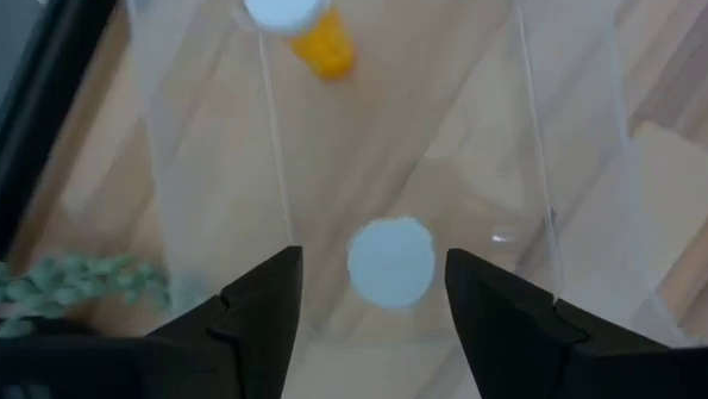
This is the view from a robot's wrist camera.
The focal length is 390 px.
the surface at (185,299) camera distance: 19.8 cm
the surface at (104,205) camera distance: 20.6 cm
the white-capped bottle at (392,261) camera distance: 11.2 cm
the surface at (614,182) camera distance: 16.4 cm
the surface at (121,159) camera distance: 20.2 cm
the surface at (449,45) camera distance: 17.2 cm
